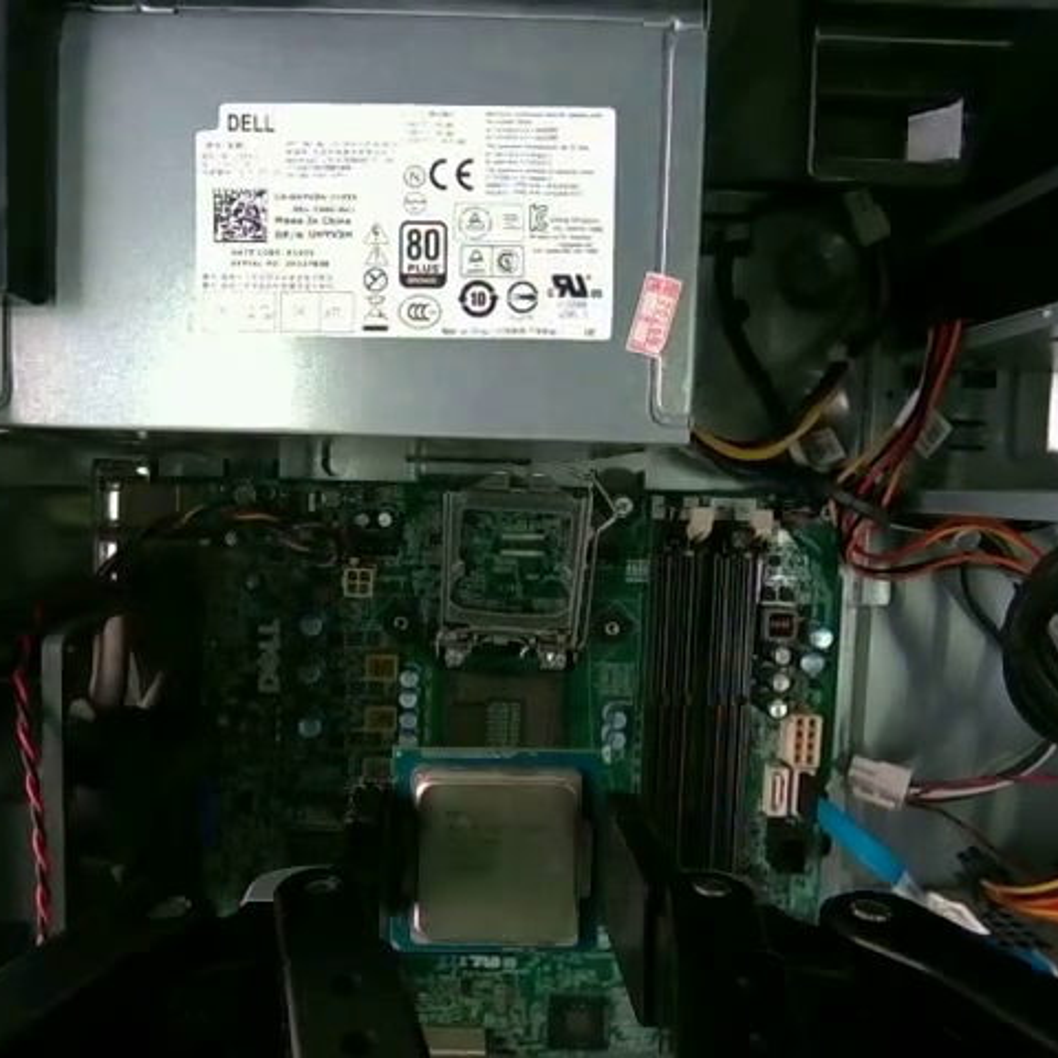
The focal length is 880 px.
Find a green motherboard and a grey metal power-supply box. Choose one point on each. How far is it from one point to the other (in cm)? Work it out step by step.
Green motherboard: at (391, 627), depth ≈ 30.9 cm
Grey metal power-supply box: at (342, 221), depth ≈ 16.2 cm
Offset across the image ≈ 8.9 cm
Depth offset = 30.9 - 16.2 = 14.7 cm
Distance = sqrt(offset across the image^2 + depth offset^2) = sqrt(8.9^2 + 14.7^2) = 17.2 cm
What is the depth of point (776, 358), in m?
0.32
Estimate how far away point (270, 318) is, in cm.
16.3
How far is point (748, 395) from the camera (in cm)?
31.6
